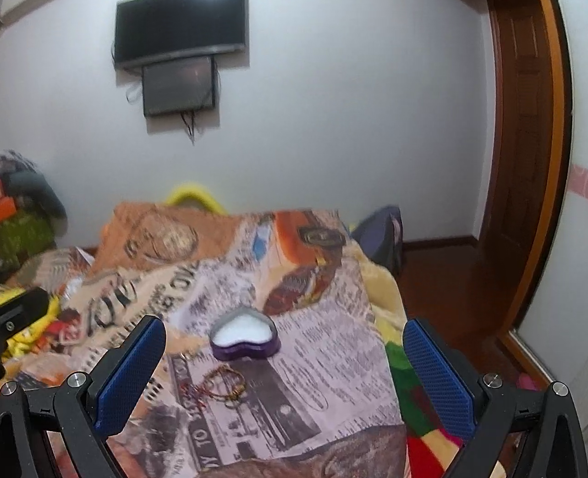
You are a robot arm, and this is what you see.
**Find the depth of the spot at (386, 225). Tell me briefly.**
Approximately 1.52 m.

**In this photo, does the spot at (323, 76) lie less than 3 m from the point the shot was taken from?**
yes

**Estimate the distance that separates the spot at (411, 245) and the spot at (353, 200). Tell me briefly.**
0.61 m

